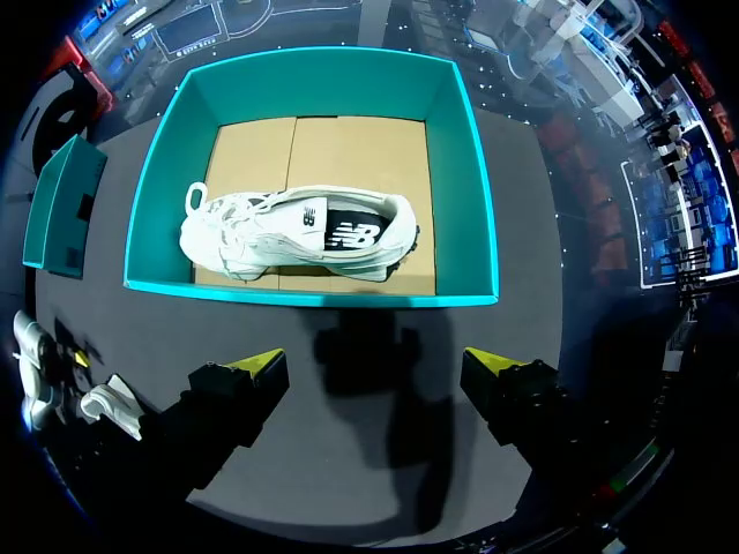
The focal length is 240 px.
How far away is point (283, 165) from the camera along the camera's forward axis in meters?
0.319

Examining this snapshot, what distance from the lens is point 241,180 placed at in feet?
1.013

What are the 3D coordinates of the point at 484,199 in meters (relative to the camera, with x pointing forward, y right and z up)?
(0.204, 0.100, 0.062)

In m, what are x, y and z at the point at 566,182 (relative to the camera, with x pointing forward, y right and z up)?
(0.405, 0.431, 0.188)

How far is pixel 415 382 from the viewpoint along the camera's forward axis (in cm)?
31.3

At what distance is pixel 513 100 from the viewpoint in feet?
1.357

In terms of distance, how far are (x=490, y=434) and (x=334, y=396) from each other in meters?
0.280

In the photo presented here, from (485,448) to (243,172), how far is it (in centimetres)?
60.7

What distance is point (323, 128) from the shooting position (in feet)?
1.089

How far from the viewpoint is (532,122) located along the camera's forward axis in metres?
0.413

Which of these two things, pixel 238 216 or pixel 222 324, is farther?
pixel 222 324

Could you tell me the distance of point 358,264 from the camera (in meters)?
0.236

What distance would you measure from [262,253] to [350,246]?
0.315 feet

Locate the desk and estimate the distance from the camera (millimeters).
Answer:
(522, 219), 370 millimeters

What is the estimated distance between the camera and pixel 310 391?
0.294 m

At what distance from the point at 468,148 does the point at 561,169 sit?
389mm

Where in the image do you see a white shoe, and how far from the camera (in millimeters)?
(300,234), 217 millimeters

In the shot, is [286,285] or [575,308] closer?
[286,285]

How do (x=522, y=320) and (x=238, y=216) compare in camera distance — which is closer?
(x=238, y=216)
